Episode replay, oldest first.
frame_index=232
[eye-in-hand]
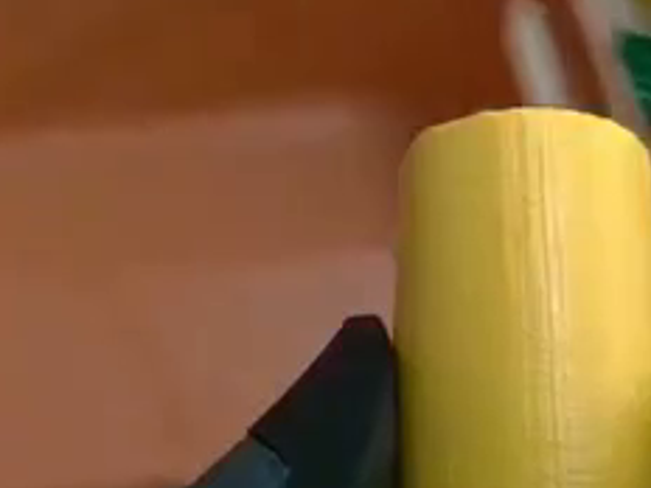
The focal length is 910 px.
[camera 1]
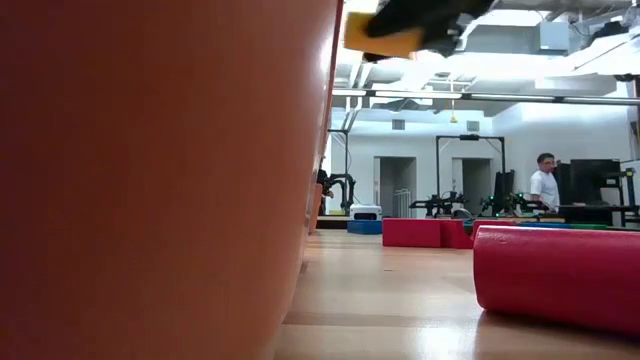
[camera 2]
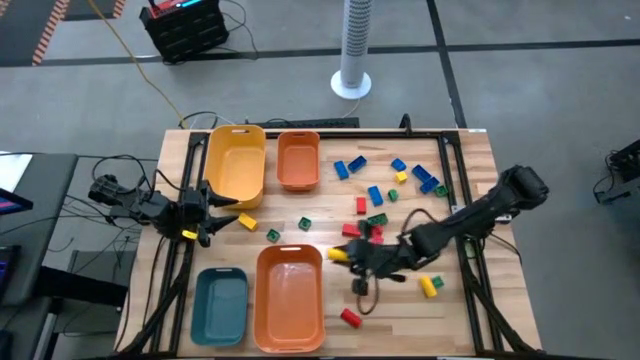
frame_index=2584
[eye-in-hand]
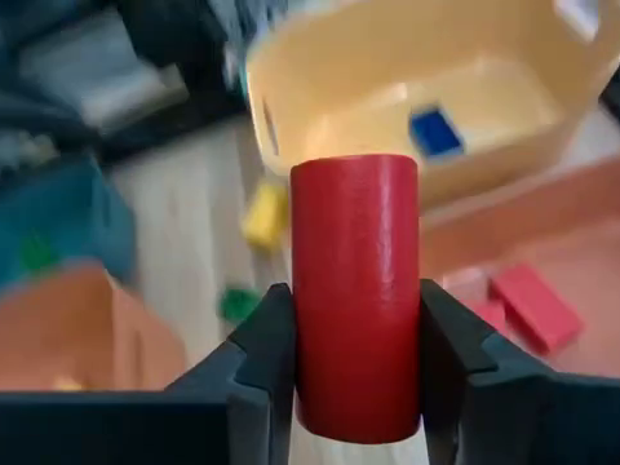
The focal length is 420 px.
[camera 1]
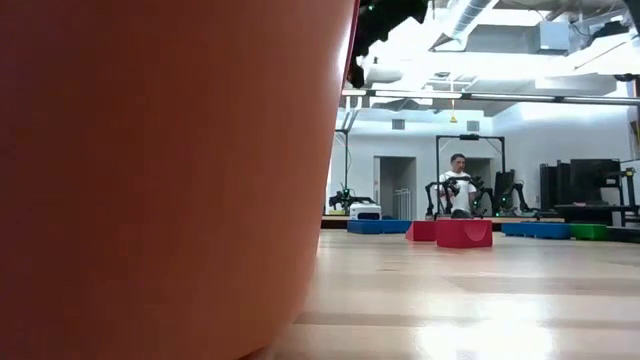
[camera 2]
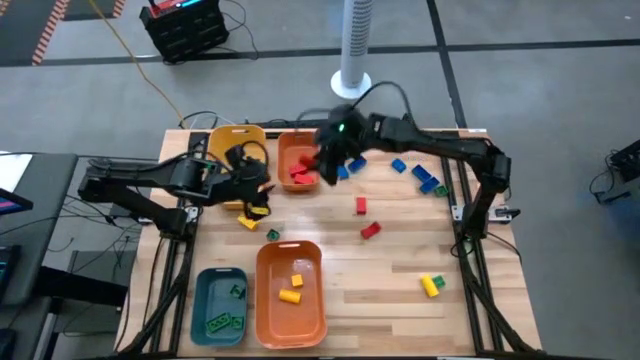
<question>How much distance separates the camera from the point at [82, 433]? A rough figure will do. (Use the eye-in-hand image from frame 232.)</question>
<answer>The depth of the point at [82, 433] is 28 centimetres.</answer>
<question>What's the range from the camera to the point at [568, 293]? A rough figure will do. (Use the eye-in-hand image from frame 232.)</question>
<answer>The photo places the point at [568, 293] at a depth of 8 centimetres.</answer>
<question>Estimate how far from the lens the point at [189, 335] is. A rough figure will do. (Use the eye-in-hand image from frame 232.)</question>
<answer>The point at [189, 335] has a depth from the camera of 30 centimetres.</answer>
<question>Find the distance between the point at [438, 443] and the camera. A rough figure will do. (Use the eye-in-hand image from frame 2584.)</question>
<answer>The distance between the lens and the point at [438, 443] is 7 centimetres.</answer>
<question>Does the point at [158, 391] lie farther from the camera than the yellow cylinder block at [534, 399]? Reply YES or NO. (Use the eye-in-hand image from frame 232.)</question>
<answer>YES</answer>
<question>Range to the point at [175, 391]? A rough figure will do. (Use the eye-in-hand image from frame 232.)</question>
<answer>The distance from the camera to the point at [175, 391] is 29 centimetres.</answer>
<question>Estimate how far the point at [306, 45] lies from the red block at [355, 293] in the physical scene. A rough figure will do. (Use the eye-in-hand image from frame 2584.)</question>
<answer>In the real scene, the red block at [355, 293] and the point at [306, 45] are separated by 38 centimetres, point to point.</answer>
